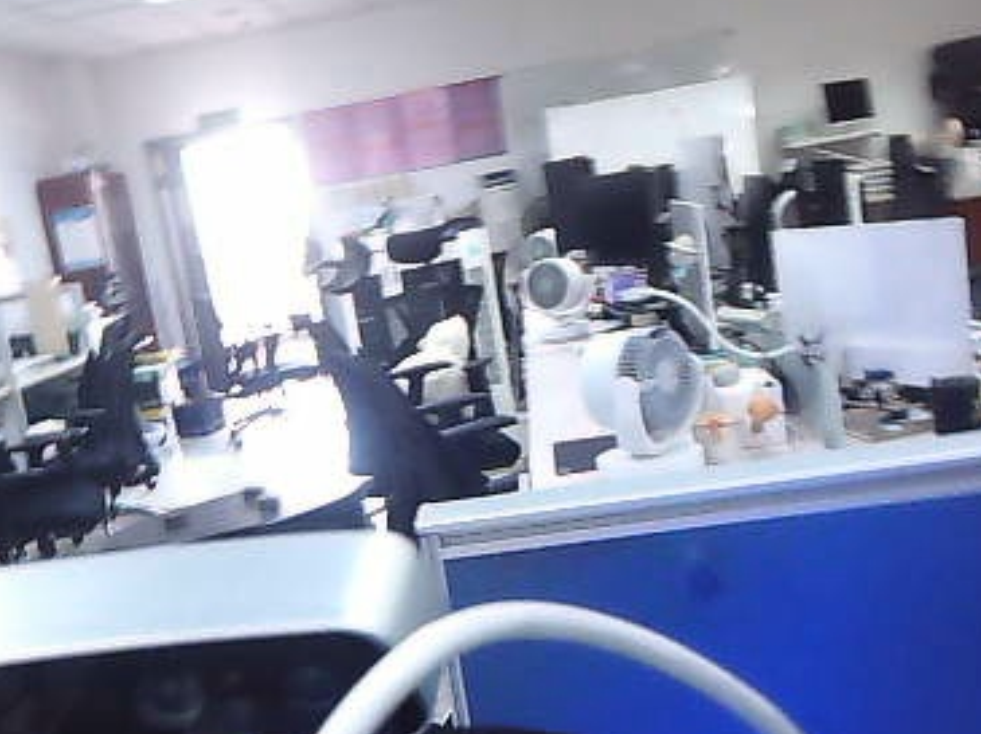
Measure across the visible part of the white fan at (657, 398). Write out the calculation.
Actual size ≈ 22.9 cm
Edge pixels: (585, 400), (705, 397)
Size in the image = √((705 − 585)² + (400 − 397)²) = 120 px
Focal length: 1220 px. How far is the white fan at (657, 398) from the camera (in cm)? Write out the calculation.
Distance from the camera = focal length × actual size / size in the image = 1220 × 22.9 / 120 = 232.8 cm
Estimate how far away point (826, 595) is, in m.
0.604
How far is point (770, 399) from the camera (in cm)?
242.2
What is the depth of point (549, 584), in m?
0.621
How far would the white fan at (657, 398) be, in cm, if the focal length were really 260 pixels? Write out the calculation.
Distance from the camera = focal length × actual size / size in the image = 260 × 22.9 / 120 = 49.6 cm
